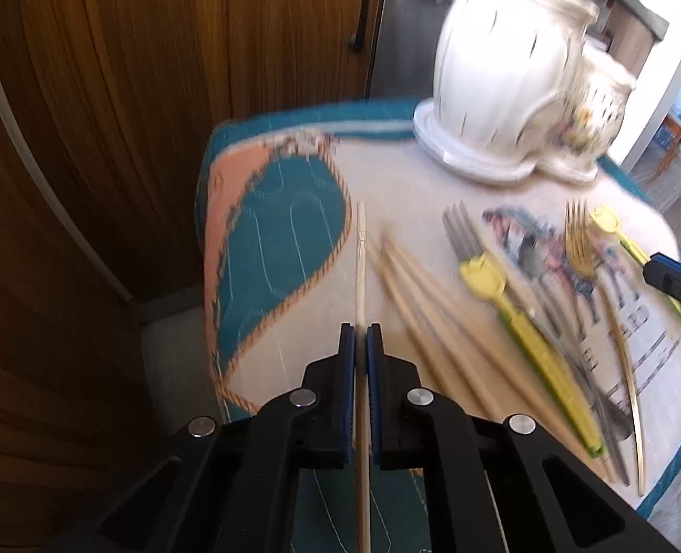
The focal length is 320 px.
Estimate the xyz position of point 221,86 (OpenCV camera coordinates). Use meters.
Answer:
(-0.143, -0.218, 0.313)

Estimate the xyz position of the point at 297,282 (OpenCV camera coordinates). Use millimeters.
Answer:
(-21, 3, 160)

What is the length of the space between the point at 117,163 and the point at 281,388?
0.375m

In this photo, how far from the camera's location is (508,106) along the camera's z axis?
147 mm

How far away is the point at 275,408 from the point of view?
0.245ft

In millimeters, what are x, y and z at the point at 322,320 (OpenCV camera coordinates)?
(-9, 21, 152)

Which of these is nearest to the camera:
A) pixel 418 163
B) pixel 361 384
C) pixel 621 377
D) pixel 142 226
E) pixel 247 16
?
pixel 361 384

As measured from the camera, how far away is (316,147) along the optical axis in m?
0.210

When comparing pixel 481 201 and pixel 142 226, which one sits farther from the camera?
pixel 142 226

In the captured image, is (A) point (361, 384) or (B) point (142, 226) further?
(B) point (142, 226)

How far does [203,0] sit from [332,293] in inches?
12.61

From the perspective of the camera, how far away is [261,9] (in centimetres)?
25.1

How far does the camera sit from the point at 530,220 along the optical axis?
20.0cm

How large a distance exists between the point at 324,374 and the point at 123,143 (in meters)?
0.388

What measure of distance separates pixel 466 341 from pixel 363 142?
0.154 metres

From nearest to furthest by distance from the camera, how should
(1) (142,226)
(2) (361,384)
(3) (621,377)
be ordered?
1. (2) (361,384)
2. (3) (621,377)
3. (1) (142,226)

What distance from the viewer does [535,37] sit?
0.108 m

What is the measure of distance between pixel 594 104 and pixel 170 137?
437 millimetres

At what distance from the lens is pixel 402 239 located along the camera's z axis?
0.182 metres

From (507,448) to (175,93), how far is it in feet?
1.344

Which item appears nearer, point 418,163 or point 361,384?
point 361,384

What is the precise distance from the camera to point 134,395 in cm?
45.2

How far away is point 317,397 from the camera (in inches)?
3.14
